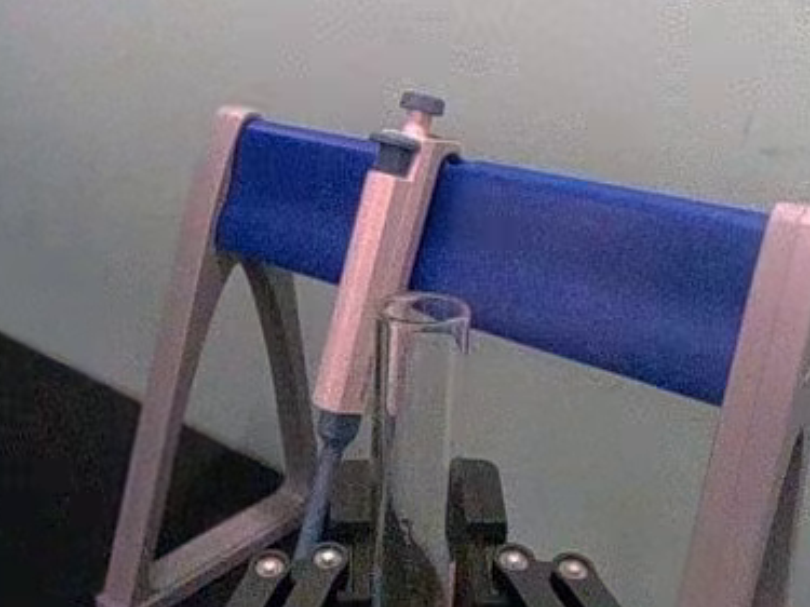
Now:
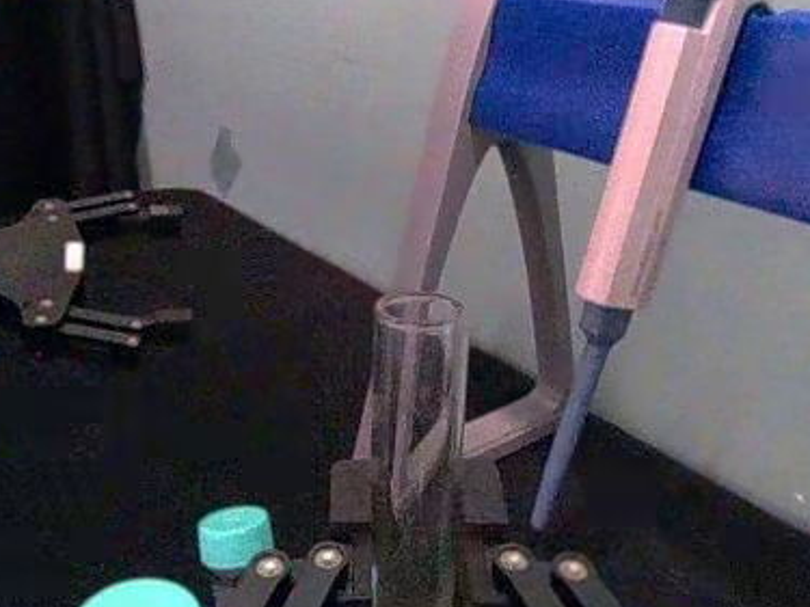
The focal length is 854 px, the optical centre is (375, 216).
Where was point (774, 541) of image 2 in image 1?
hidden
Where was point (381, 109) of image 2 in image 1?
[129, 218]
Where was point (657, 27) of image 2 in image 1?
[371, 175]
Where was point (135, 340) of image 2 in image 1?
out of view
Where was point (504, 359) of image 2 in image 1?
[255, 459]
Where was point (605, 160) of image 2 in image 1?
[334, 282]
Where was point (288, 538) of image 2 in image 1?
out of view
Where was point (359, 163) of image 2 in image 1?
[107, 270]
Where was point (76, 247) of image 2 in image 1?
out of view
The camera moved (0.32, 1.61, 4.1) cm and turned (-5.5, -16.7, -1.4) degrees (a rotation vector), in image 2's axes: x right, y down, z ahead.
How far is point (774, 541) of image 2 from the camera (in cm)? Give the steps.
In image 1: hidden, so can't triangulate
Depth ≈ 42.4 cm
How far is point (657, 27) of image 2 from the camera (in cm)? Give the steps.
In image 1: (371, 175)
Lens distortion: small
With the camera's turn undone = (371, 175) rotated by (5.5, 16.7, 1.4) degrees = (630, 91)
Disparity in y = 91 − 27 = 64 px
Pixels from centre = 91 − 216 = -125 px
Depth = (focal length × move down − pixels from centre × move ahead) / disparity = (854 × 1.61 − (-125) × 4.1) / 64 = (1374.94 − (-512.5)) / 64 = 1887.44 / 64 = 29.5 cm
